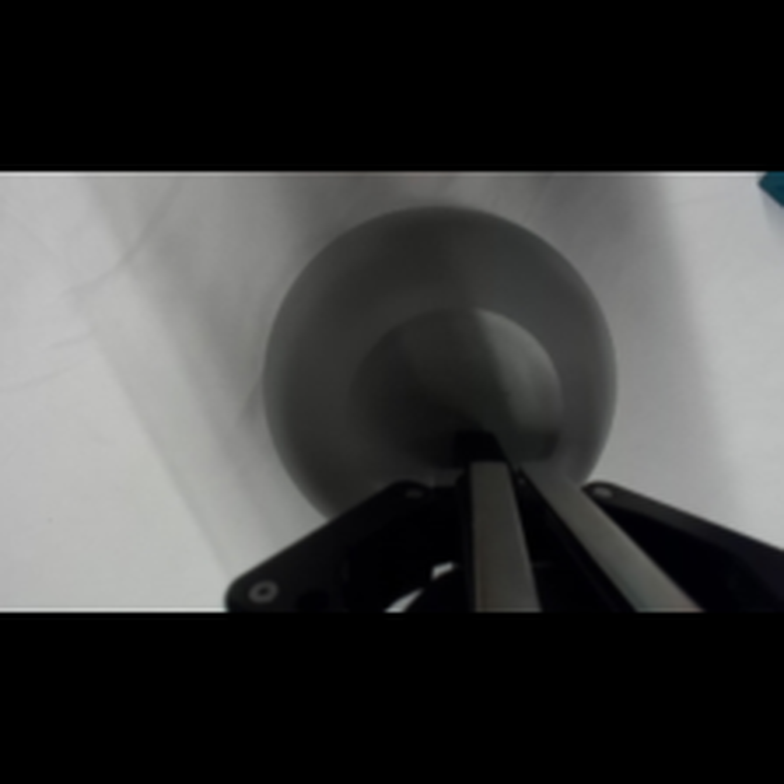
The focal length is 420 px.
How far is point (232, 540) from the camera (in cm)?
23.8
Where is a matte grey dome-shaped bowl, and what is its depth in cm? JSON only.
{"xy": [411, 330], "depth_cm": 15.5}
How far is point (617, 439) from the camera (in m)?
0.237
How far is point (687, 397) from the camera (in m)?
0.233
